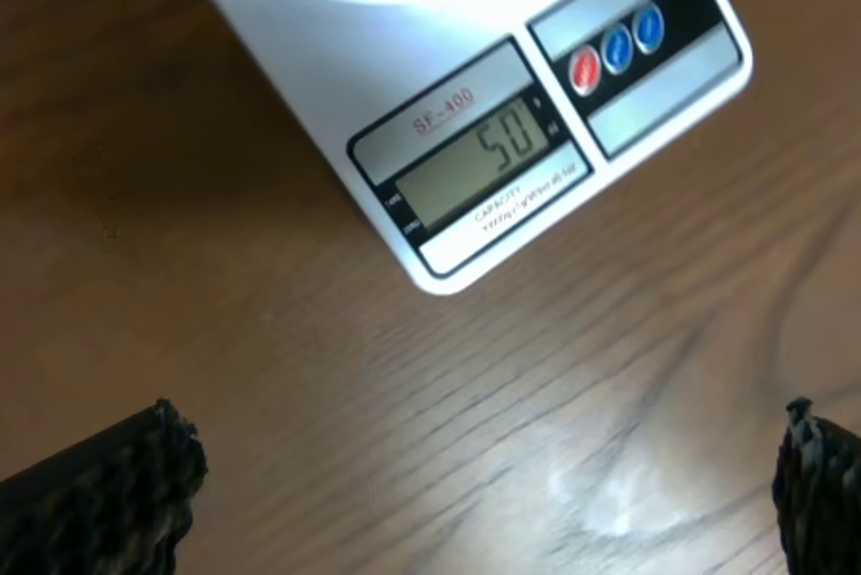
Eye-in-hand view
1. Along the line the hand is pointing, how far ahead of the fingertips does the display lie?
Approximately 13.1 cm
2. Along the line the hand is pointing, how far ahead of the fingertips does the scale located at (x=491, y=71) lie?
Approximately 13.9 cm
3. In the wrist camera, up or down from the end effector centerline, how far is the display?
Up: 0.7 cm
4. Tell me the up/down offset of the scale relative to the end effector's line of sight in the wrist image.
Up: 2.9 cm
